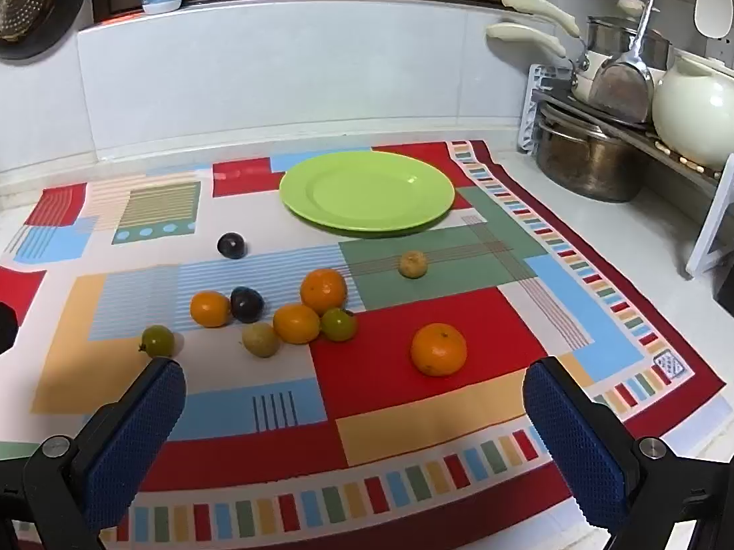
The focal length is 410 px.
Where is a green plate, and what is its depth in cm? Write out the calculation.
Pixel: (361, 192)
Opposite edges: (280, 184), (454, 198)
Span in the image = √((454 - 280)² + (198 - 184)²) = 175 px
Physical span ≈ 21.9 cm
Depth = focal length × physical span / span in the image = 410 × 21.9 / 175 = 51.3 cm
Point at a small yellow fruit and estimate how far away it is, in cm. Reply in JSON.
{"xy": [413, 264], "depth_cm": 38.0}
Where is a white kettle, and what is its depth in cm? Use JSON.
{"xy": [695, 120], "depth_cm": 33.9}
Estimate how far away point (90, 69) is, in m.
0.462
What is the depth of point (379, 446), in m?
0.243
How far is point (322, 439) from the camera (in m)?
0.246
